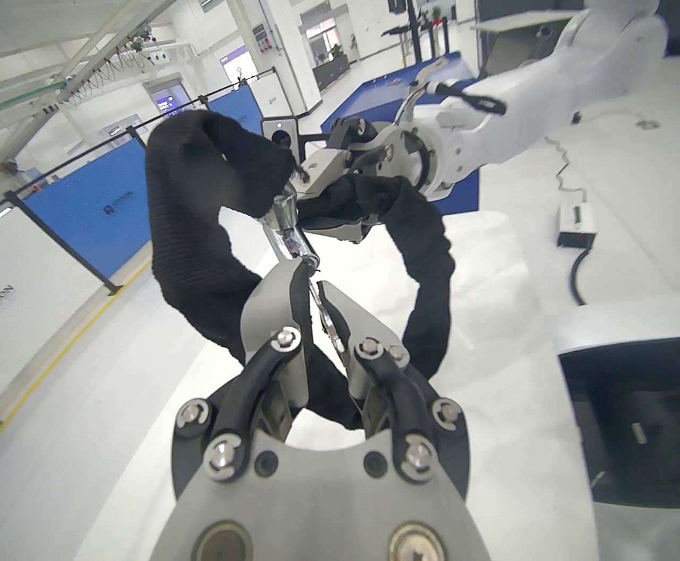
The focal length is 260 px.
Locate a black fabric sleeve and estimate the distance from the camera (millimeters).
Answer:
(186, 222), 102 millimeters

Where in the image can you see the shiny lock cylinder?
(288, 222)

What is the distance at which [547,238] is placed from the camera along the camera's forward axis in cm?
117.8

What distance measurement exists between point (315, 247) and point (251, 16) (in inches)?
234.63

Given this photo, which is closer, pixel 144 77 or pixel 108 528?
pixel 108 528

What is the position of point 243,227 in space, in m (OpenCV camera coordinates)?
(-0.830, -0.575, 2.545)

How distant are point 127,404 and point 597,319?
1.99 metres

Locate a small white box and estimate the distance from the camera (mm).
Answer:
(577, 220), 1077 mm

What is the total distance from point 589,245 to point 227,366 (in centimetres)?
147.5

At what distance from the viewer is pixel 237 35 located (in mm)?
4535

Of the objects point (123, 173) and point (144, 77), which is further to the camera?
point (144, 77)

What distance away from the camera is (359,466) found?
2.24 inches

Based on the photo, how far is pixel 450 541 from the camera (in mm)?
44

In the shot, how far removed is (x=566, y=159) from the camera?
152.6 cm

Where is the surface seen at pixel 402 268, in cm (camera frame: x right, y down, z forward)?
(15.2, -3.2, 49.8)

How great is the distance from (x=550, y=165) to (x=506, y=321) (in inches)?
74.00

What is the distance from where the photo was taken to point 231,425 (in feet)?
0.21

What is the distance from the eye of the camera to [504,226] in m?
0.48

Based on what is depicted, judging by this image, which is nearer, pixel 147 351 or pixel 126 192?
pixel 147 351

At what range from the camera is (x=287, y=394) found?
87mm

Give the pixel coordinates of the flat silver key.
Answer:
(327, 321)
